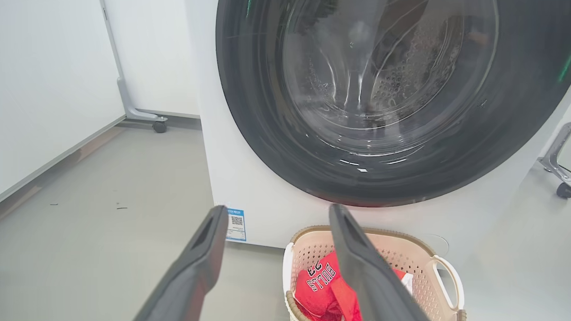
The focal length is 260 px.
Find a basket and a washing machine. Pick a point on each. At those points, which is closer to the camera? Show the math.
Basket: pixel (309, 251), depth ≈ 50.6 cm
Washing machine: pixel (385, 85), depth ≈ 41.5 cm
Compare the depths: 41.5 < 50.6
Closer to the camera: washing machine
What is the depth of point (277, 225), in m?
0.563
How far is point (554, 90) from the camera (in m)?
0.297
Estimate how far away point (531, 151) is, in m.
0.378
